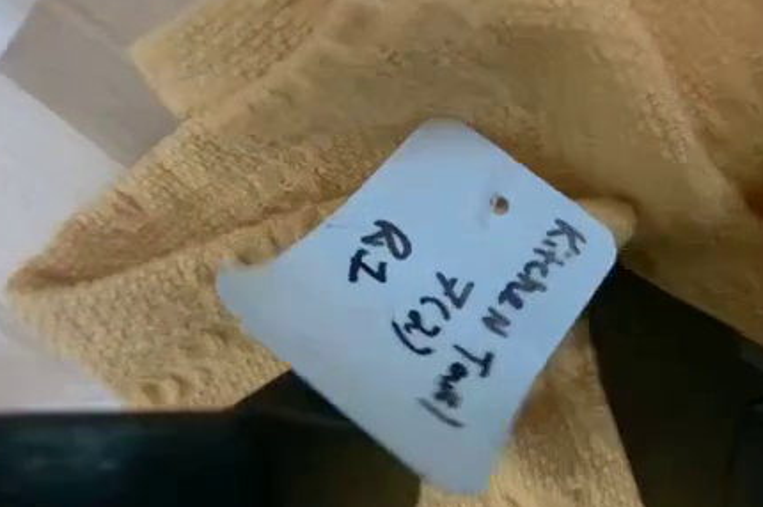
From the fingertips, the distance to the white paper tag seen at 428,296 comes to 3.4 centimeters.
